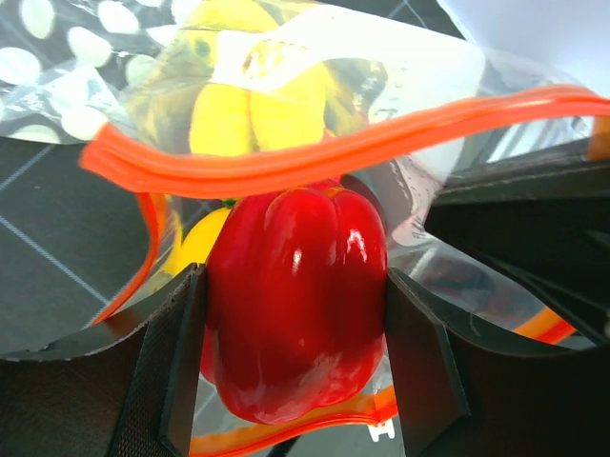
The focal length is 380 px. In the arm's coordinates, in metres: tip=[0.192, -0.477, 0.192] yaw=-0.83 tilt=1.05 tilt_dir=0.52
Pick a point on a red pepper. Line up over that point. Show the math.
Red pepper: pixel (297, 261)
Where the gripper would land: (297, 276)
Gap right in the image ≈ -0.013 m
Gap up in the image ≈ 0.004 m
Image right, in the arm's axes = (cos(yaw), sin(yaw)) = (cos(-0.83), sin(-0.83)) = (0.675, -0.738)
Image up, in the arm's axes = (-sin(yaw), cos(yaw)) = (0.738, 0.675)
Move = gap right × image right + gap up × image up = -0.013 × (0.675, -0.738) + 0.004 × (0.738, 0.675) = (-0.006, 0.012) m
Goal = tip + move = (0.192, -0.477) + (-0.006, 0.012) = (0.186, -0.465) m
Distance to move = √((-0.006)² + 0.012²) = 0.013 m
Lined up before the move (within 0.02 m)? 0.013 < 0.02, so yes
